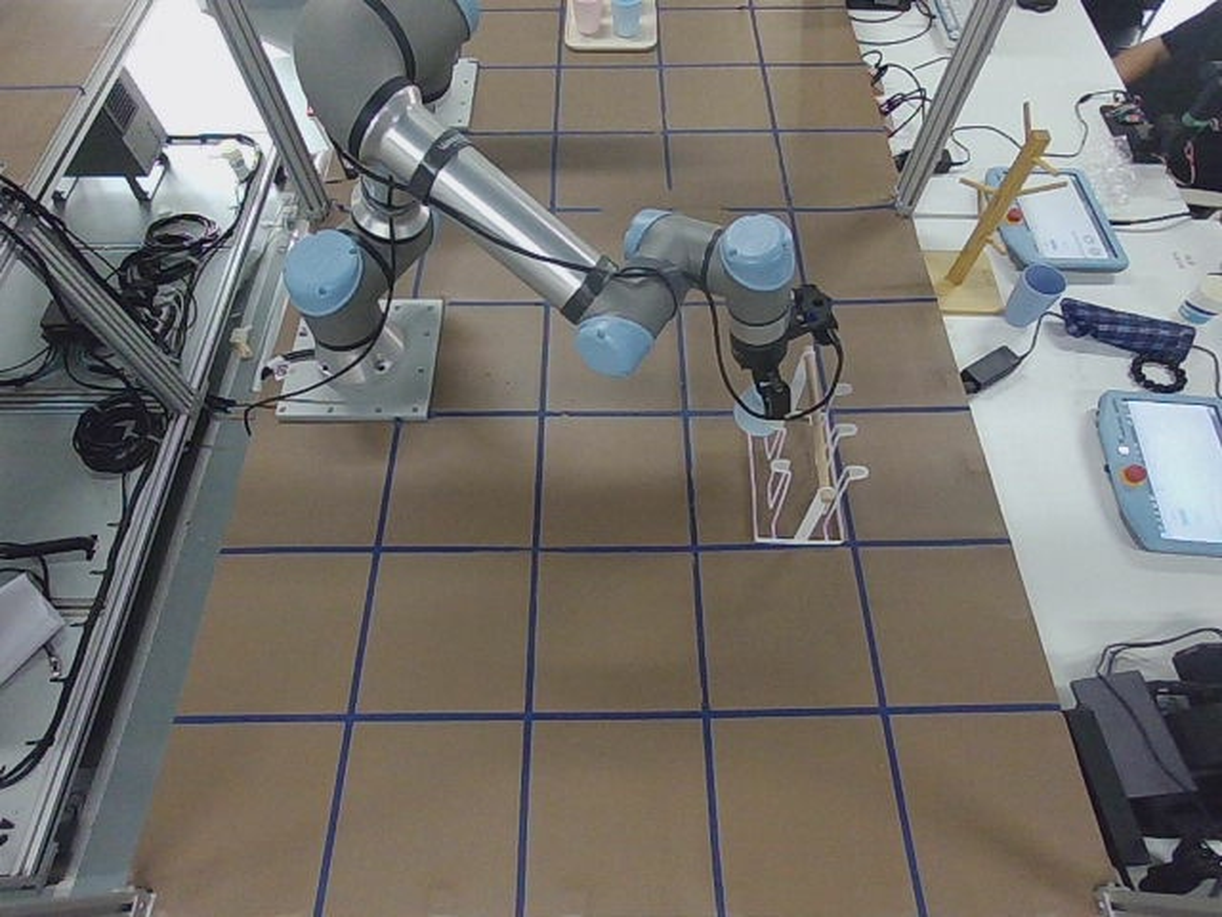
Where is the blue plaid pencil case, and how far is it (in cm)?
(1093, 323), 131.4 cm
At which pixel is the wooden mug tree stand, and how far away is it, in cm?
(970, 279), 140.1 cm
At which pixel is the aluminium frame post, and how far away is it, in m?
(965, 67), 1.142 m
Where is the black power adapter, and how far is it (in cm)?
(988, 369), 128.3 cm
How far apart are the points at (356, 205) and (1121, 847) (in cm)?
133.0
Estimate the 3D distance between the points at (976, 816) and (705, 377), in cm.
73.1
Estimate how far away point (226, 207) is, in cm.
235.8
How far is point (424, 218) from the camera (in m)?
1.082
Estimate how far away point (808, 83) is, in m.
1.623
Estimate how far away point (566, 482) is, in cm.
111.7
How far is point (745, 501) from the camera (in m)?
1.097
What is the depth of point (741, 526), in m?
1.080
